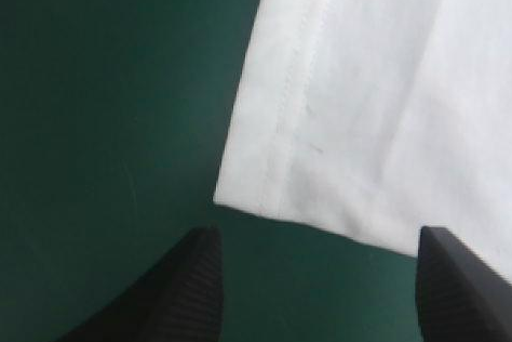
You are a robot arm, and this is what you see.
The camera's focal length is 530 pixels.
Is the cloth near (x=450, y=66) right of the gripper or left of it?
Hmm, right.
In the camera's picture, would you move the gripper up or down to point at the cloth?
I'd say up.
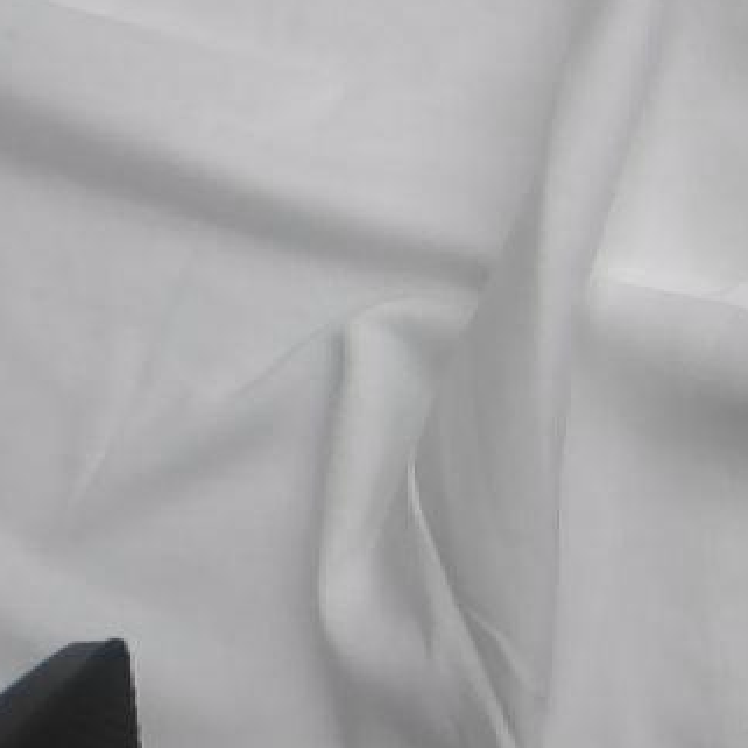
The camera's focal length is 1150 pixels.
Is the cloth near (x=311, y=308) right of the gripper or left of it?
Hmm, left.
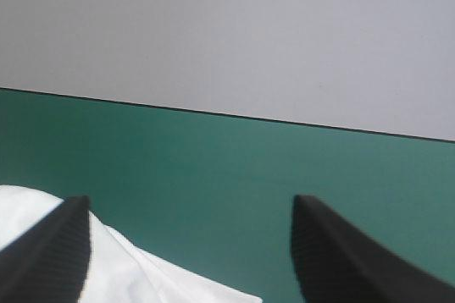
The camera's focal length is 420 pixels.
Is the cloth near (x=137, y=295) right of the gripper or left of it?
Hmm, left.
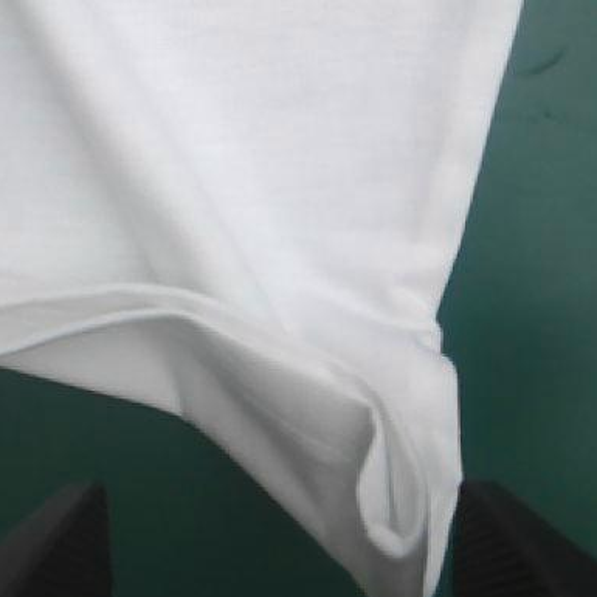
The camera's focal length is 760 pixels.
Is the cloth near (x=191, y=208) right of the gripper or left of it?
Hmm, left.
